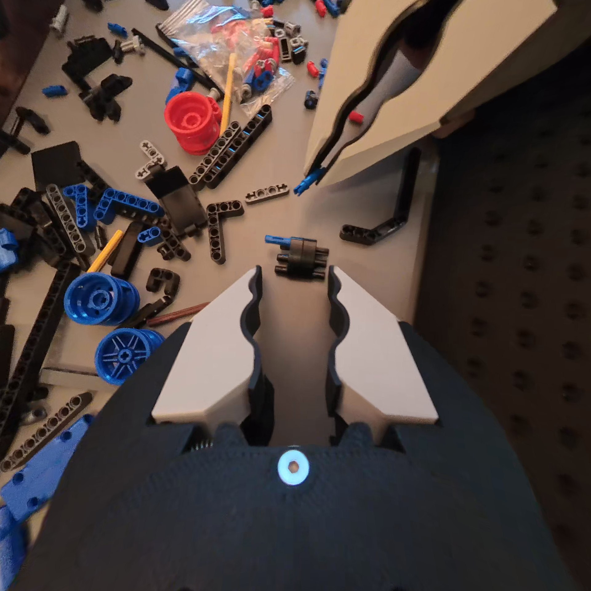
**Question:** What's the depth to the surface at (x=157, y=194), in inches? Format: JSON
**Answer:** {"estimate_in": 6.5}

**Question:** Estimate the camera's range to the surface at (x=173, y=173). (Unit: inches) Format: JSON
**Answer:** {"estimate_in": 6.3}

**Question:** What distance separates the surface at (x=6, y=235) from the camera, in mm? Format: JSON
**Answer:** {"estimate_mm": 149}

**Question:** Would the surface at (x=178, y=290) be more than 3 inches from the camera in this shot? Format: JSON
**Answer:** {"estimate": true}

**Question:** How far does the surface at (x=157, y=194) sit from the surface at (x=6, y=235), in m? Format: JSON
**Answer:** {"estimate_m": 0.089}

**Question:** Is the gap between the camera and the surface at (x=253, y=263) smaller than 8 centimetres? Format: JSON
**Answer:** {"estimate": false}

